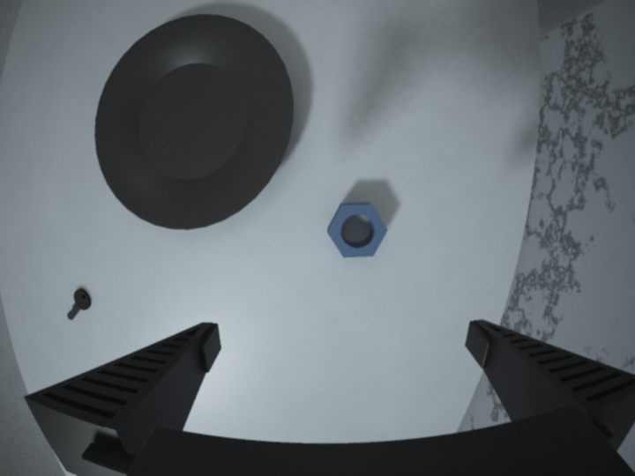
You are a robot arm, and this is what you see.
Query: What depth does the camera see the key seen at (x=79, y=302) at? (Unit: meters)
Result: 0.228 meters.
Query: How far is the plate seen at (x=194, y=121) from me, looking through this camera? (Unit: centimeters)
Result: 19.6 centimeters.
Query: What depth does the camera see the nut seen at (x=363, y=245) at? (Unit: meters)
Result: 0.199 meters.
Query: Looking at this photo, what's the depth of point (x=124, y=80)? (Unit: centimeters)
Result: 18.2 centimeters.
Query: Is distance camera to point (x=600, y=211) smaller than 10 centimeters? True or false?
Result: False.
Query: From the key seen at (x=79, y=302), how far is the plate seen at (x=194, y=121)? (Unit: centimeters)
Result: 18.9 centimeters.
